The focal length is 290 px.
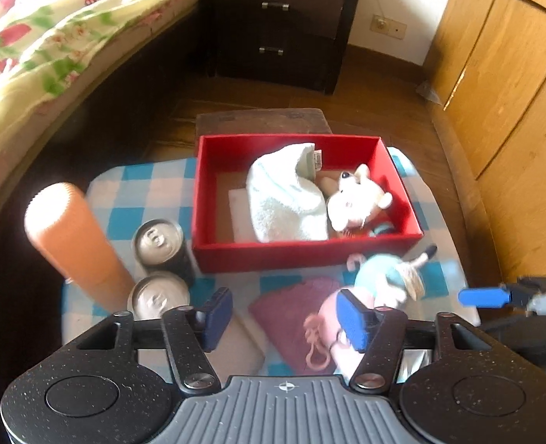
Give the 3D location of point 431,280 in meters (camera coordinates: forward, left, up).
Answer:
(0.375, -0.233, -0.085)

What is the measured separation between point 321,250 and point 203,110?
0.824 metres

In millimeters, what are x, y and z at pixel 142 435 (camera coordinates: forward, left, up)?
(40, 26, -40)

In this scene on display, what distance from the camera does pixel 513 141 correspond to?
546 mm

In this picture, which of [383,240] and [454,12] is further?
[454,12]

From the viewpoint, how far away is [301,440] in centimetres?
4.2

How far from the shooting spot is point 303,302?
1.089ft

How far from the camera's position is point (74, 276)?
0.213 metres

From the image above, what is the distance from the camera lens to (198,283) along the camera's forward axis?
350 millimetres

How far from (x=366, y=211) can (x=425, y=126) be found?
96.1cm

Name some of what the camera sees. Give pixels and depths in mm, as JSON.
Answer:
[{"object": "dark nightstand", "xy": [279, 25], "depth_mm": 861}, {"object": "white towel", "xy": [283, 199], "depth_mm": 402}, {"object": "orange bottle", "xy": [74, 238], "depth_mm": 186}, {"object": "red box", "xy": [306, 252], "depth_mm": 332}, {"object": "white plush animal", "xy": [355, 205], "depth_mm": 356}, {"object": "blue-checked tablecloth", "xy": [159, 176], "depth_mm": 438}]

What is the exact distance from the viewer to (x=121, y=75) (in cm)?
56.5

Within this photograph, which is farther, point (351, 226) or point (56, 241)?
point (351, 226)

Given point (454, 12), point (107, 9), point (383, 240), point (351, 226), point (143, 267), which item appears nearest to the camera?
point (143, 267)

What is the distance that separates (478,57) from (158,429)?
1145mm

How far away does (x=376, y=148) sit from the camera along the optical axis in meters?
0.443

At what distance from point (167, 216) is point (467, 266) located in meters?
0.792

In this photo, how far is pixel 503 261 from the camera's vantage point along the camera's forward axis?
1.814 ft
